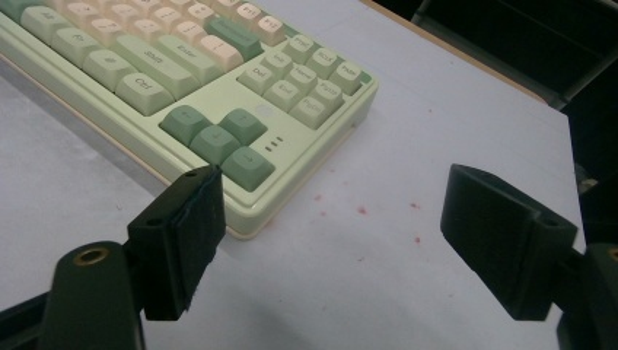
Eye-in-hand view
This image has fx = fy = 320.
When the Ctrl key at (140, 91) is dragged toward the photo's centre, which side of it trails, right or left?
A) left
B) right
A)
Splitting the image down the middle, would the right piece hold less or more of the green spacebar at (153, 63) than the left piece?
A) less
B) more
A)
